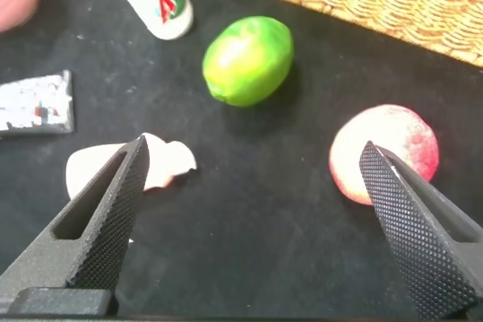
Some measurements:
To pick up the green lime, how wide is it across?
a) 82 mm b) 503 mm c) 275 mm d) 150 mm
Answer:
a)
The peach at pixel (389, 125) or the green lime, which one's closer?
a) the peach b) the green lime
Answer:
a)
